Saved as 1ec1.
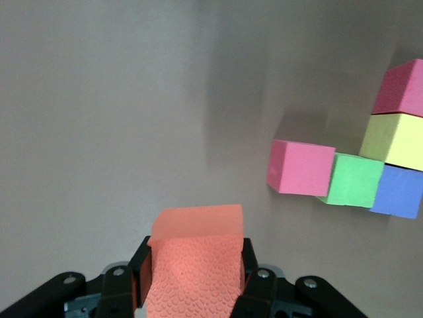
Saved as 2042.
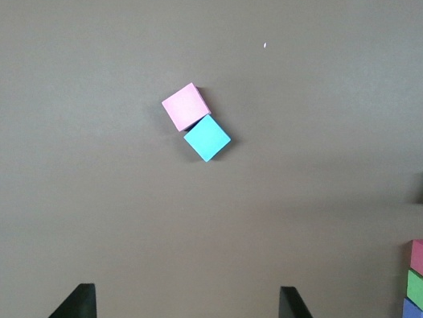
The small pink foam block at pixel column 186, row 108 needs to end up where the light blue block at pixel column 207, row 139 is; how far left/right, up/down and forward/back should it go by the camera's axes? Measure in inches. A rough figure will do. right by 1, down by 2, forward by 0
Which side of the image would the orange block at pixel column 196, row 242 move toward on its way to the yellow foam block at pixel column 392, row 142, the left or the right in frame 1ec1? right
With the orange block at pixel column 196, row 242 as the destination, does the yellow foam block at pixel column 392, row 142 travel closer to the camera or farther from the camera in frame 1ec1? closer
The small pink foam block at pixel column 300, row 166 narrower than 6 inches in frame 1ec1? Yes.
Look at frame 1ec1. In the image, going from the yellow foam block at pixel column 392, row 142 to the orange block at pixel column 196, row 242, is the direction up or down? down
